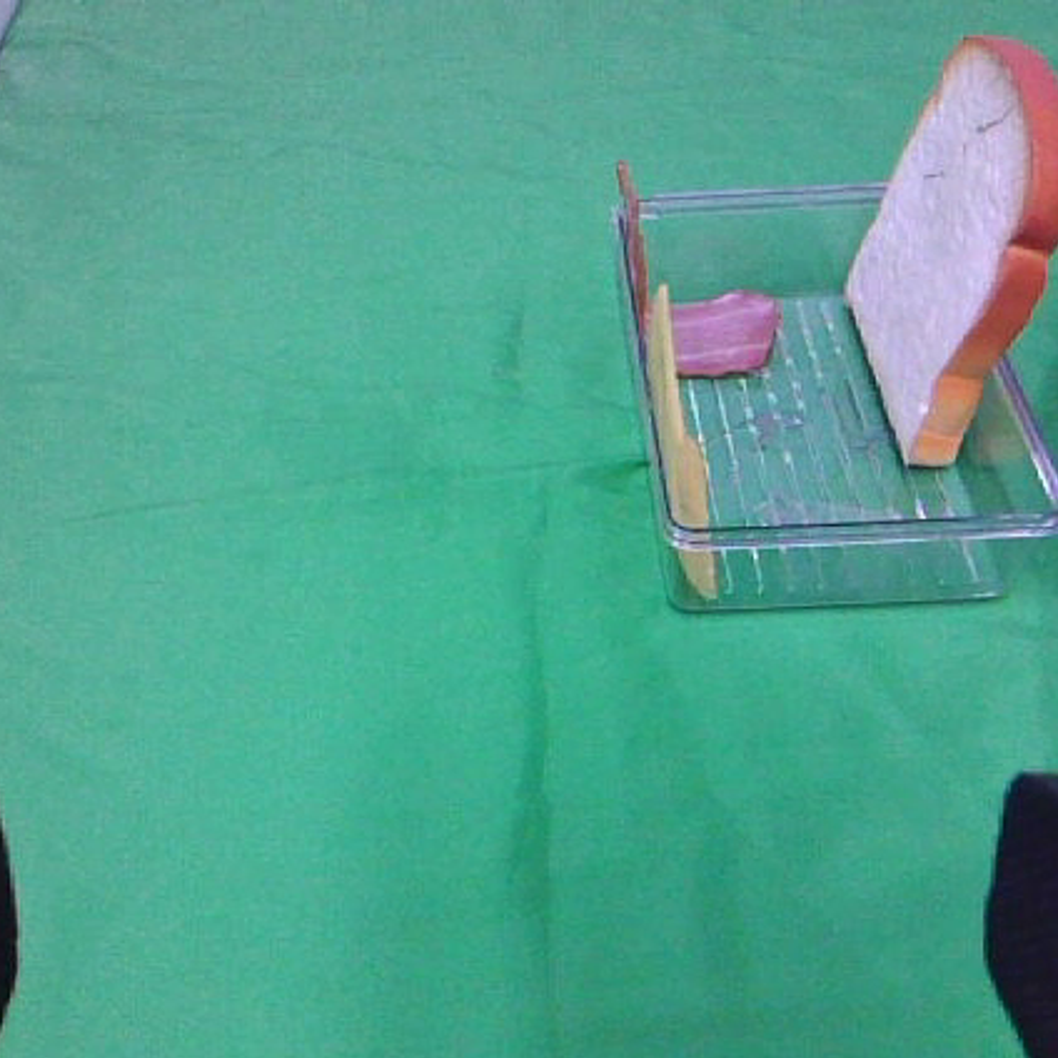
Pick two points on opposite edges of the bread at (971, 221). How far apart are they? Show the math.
Real size ≈ 13.4 cm
Opposite edges: (888, 412), (1043, 61)
Apparent size = sqrt((1043 - 888)^2 + (412 - 61)^2) = 384 px
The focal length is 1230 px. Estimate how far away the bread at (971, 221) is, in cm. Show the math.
Depth = focal length * real size / apparent size = 1230 * 13.4 / 384 = 42.9 cm
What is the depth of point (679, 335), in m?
0.526
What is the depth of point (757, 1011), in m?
0.350
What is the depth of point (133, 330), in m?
0.545
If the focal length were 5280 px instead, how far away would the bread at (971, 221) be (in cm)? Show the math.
Depth = focal length * real size / apparent size = 5280 * 13.4 / 384 = 184.2 cm
